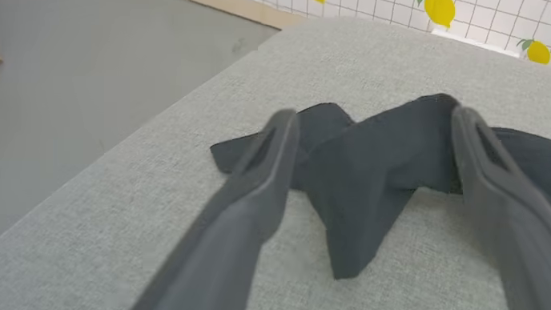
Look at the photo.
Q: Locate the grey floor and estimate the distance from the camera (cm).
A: (49, 61), 106 cm
